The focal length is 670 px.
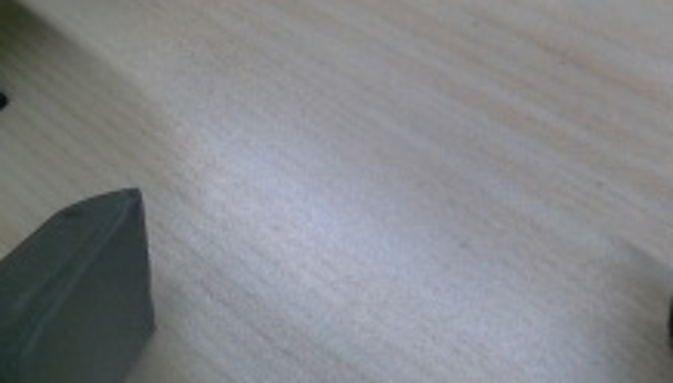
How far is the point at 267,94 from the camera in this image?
0.397 ft

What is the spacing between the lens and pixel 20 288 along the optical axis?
66 millimetres

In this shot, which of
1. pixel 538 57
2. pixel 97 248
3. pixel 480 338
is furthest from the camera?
pixel 538 57

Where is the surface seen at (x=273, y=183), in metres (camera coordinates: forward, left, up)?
(0.113, 0.011, 0.001)

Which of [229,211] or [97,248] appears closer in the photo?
[97,248]

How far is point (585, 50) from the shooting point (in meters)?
0.124

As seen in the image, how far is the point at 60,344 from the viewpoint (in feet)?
0.219

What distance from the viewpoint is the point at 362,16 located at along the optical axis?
128mm

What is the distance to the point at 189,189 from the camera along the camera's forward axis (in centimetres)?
11.3

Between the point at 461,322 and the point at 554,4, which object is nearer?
the point at 461,322

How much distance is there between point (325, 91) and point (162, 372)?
0.055m

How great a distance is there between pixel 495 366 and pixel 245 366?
0.121 feet

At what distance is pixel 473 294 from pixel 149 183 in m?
0.056

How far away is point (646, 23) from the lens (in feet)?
0.414

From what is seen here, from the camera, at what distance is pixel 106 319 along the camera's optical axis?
0.077 meters

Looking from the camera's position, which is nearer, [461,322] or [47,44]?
[461,322]

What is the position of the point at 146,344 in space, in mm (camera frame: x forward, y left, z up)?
(102, 29, -23)

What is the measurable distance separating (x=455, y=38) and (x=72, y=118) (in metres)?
0.071

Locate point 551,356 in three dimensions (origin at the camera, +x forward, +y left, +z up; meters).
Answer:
(0.099, -0.032, -0.025)

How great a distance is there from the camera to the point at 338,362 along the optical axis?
10.0cm

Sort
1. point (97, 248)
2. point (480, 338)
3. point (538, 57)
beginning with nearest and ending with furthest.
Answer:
1. point (97, 248)
2. point (480, 338)
3. point (538, 57)
